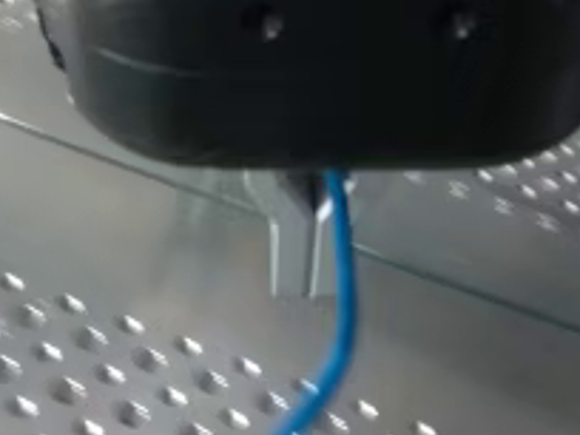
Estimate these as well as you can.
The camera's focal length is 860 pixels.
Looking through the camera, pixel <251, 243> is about 320 mm away.
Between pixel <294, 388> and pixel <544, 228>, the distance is 152 mm.
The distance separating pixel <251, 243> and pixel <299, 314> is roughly 34 mm.
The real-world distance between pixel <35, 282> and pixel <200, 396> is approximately 65 mm.
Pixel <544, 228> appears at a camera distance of 378 mm.
